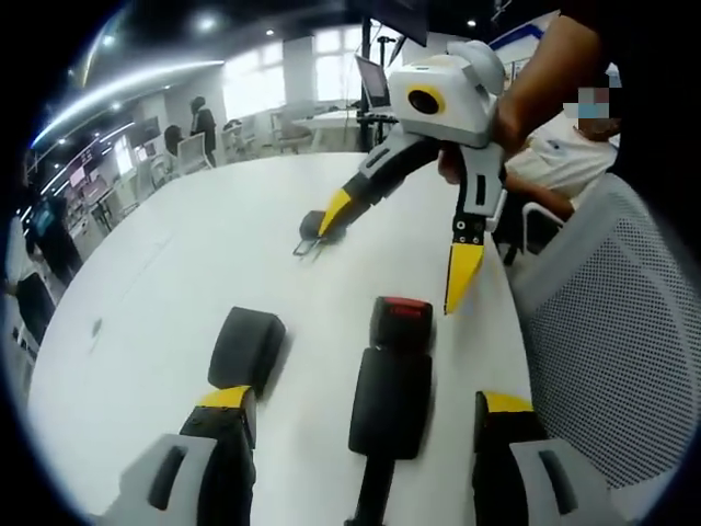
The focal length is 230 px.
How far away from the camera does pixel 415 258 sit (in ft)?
0.89

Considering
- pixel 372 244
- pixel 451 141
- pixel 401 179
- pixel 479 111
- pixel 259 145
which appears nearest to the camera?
pixel 479 111

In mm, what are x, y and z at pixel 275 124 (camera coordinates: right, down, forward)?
(-1643, -2987, 3465)

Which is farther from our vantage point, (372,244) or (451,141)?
(372,244)

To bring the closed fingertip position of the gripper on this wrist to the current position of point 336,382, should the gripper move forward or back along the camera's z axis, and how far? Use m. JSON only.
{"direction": "forward", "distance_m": 0.057}

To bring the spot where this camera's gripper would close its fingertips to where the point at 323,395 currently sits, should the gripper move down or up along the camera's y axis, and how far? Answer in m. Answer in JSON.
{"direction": "down", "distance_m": 0.030}

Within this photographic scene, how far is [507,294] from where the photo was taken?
22.8cm

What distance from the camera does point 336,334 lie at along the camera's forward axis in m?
0.20

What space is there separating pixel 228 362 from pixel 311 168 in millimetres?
510

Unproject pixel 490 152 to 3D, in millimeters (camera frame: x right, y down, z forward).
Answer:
(100, -99, 140)

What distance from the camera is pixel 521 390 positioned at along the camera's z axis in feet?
0.50

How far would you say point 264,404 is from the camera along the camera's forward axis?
156 millimetres

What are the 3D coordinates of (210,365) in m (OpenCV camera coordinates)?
(-0.125, 0.070, 0.154)

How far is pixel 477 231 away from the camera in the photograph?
0.485ft

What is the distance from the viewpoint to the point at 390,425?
12.5 centimetres

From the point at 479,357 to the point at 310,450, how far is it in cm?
15.9

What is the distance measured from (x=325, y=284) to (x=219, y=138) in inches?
186.99

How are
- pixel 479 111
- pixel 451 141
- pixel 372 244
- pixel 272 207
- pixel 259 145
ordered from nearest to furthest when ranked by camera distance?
1. pixel 479 111
2. pixel 451 141
3. pixel 372 244
4. pixel 272 207
5. pixel 259 145

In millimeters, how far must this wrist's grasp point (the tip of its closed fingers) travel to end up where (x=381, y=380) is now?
32

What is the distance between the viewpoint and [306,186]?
1.436 feet

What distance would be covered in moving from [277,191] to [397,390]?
1.434 feet

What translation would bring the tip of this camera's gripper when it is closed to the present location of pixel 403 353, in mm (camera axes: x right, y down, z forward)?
(27, -7, 43)

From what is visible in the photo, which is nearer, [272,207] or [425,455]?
[425,455]

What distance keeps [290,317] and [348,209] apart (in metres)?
0.12

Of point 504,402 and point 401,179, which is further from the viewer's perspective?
point 401,179

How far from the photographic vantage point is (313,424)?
0.484 ft

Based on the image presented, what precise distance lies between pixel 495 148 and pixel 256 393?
0.27 meters
